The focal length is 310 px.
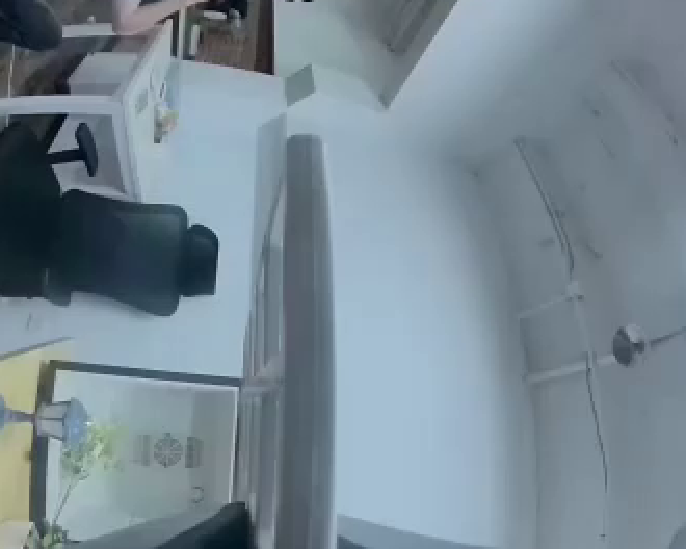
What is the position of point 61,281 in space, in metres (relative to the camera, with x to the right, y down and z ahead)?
(-0.778, -0.022, 0.669)

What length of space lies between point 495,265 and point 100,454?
7.482 ft

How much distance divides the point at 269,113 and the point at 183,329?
145.4 centimetres

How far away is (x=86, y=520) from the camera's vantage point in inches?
15.52

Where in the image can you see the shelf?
(294, 402)

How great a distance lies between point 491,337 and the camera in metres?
1.768

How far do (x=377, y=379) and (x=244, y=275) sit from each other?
735 mm

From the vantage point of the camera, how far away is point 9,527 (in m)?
0.203

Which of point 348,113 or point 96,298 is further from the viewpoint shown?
point 348,113

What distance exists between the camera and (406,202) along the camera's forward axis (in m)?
1.961

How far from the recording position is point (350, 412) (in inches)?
46.51

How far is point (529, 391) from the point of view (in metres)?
1.739

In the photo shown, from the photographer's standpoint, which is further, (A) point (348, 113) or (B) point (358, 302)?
(A) point (348, 113)

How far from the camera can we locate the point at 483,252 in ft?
6.874

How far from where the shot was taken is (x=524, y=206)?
7.104 ft

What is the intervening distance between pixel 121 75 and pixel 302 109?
108.1cm

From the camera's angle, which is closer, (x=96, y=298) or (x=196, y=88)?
(x=96, y=298)

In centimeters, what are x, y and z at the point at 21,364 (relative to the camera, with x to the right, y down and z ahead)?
(-55.7, 13.0, 35.3)
